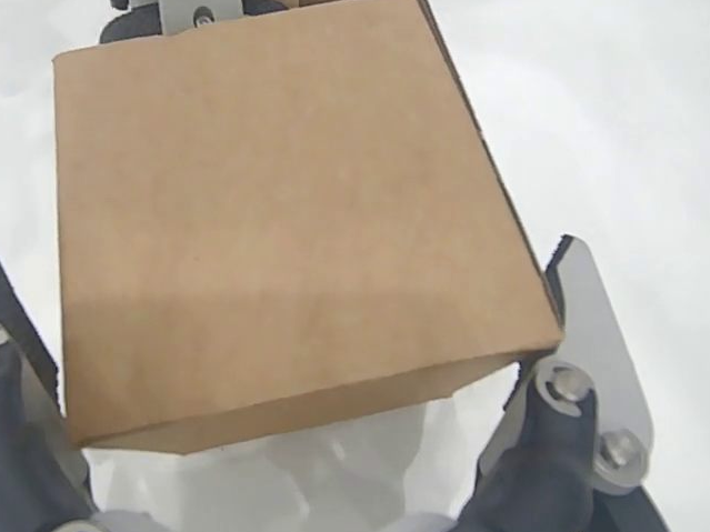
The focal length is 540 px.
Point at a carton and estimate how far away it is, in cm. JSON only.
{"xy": [275, 237], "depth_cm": 9.5}
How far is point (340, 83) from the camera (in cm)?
10.8
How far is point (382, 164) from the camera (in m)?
0.100
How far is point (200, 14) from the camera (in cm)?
12.9
